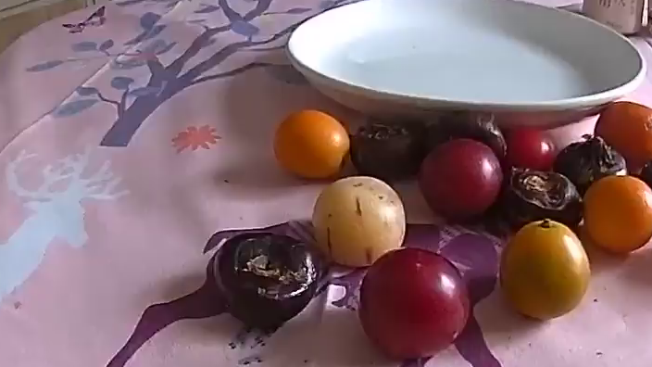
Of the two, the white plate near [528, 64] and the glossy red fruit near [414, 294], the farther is the white plate.
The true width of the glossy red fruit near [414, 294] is 4.0 cm.
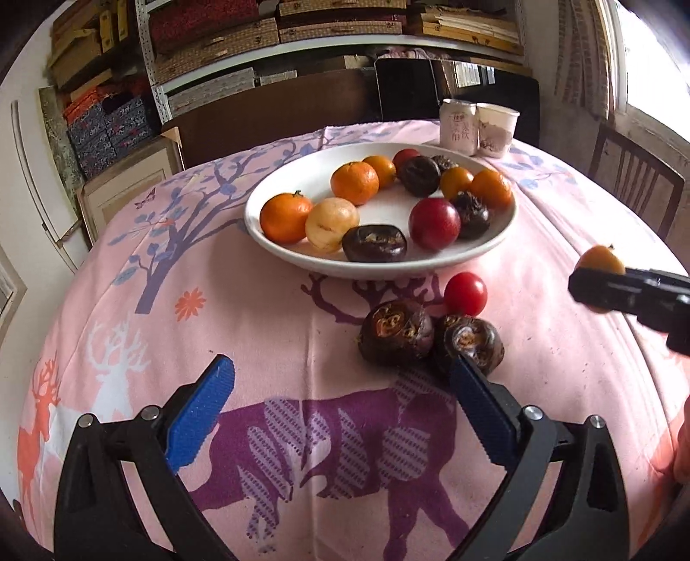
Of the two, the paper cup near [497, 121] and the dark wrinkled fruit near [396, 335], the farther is the paper cup.
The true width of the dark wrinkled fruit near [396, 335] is 3.9 cm.
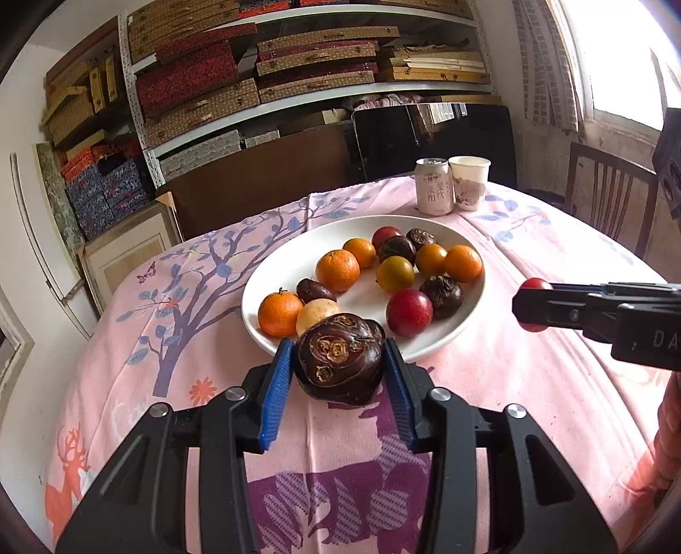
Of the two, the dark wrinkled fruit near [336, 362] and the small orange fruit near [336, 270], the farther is the small orange fruit.
